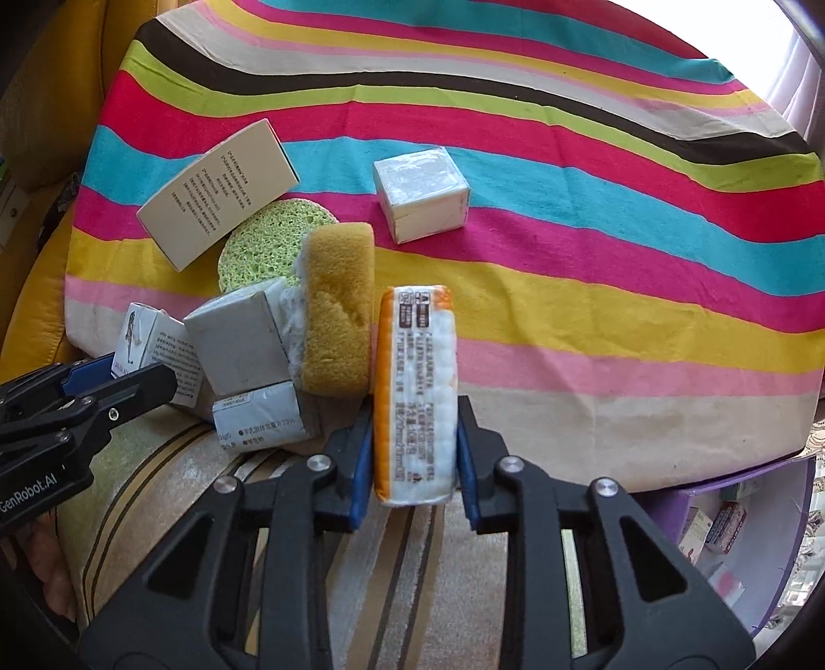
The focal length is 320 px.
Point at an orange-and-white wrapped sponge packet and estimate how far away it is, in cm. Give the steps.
Position in the image: (418, 381)
Endpoints: (373, 396), (457, 396)
Size in the image = 457 - 373 = 84 px
Real size ≈ 2.6 cm
Distance from the camera = focal length · real size / size in the image = 320 · 2.6 / 84 = 9.9 cm
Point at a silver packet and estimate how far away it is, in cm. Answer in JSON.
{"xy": [263, 418], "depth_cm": 11.6}
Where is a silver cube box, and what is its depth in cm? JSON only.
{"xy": [237, 339], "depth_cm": 11.5}
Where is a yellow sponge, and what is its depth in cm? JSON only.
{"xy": [341, 308], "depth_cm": 10.5}
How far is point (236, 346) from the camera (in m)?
0.116
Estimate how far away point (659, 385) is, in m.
0.145
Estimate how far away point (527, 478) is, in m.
0.071
